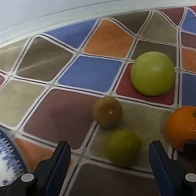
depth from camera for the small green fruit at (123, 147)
13 cm
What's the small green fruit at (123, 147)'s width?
3 cm
